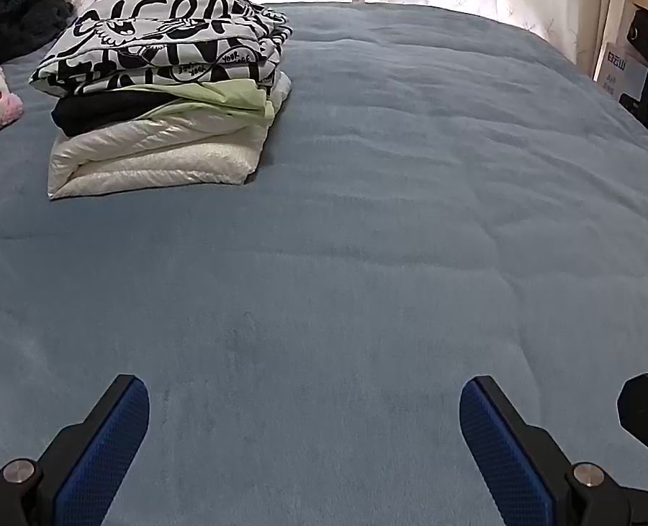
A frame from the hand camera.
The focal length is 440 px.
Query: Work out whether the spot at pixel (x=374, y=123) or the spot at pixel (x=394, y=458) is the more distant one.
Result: spot at pixel (x=374, y=123)
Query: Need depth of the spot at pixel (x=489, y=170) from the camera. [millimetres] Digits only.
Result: 546
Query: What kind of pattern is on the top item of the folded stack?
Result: Black-and-white graphic print
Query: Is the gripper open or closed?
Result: Wide open
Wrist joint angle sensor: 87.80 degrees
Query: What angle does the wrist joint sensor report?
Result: The wrist joint sensor reports 87.80 degrees.
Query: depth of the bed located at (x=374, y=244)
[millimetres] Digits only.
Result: 432
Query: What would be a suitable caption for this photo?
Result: A robot gripper reaches over a blue-grey bed with a stack of folded fabric items at the upper left.
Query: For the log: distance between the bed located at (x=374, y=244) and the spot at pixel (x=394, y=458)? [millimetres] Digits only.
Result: 217
